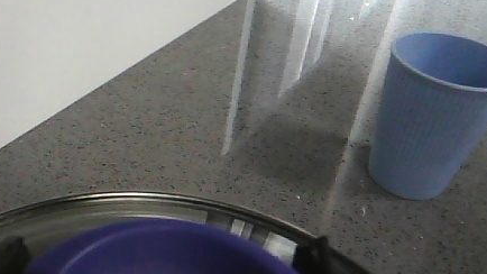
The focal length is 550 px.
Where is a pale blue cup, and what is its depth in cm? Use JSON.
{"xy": [438, 115], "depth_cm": 36.3}
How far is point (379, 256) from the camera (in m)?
0.364
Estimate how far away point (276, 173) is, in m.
0.423
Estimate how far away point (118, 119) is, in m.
0.454
